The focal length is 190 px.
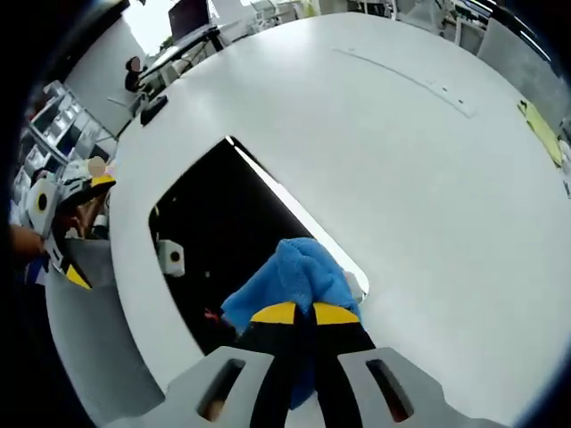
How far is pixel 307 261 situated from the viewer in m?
0.120

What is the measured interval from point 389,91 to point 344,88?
0.064 meters

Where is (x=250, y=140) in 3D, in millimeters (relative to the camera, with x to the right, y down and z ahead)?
(-56, -91, 203)

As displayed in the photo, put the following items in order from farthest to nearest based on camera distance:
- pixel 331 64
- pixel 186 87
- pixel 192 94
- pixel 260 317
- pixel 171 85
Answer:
pixel 171 85 > pixel 186 87 > pixel 192 94 > pixel 331 64 > pixel 260 317

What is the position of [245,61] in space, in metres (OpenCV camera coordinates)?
(-0.123, -0.371, 0.316)

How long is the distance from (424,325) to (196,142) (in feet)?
1.116

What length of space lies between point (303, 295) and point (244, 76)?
0.383m

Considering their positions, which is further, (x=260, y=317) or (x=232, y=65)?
(x=232, y=65)

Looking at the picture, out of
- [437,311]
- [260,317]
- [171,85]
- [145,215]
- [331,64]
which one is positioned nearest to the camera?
[260,317]

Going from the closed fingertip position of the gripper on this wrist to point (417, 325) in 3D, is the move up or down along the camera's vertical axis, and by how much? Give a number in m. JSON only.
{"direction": "down", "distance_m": 0.031}

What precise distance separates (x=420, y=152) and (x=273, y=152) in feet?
0.515

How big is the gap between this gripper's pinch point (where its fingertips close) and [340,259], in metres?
0.033

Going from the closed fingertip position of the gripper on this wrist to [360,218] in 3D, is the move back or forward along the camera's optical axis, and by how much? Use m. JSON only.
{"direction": "forward", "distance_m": 0.021}

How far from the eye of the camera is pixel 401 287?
12.4 centimetres

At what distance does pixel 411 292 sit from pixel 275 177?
0.519 ft

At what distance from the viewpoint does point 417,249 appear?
13.0 centimetres

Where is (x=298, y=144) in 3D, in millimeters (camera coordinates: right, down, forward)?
(1, -78, 187)

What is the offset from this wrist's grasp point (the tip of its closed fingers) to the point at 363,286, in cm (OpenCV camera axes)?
(3.8, -0.4, 0.0)

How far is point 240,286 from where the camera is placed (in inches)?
5.69

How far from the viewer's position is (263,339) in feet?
0.222

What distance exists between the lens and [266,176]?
17.6 cm

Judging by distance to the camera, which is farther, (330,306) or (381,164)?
(381,164)

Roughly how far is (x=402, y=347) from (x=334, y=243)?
10.7 cm

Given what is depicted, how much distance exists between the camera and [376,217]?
0.146 metres

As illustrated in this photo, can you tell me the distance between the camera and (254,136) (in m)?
0.204

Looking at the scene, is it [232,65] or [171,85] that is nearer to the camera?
[232,65]

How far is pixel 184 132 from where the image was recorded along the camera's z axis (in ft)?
0.820
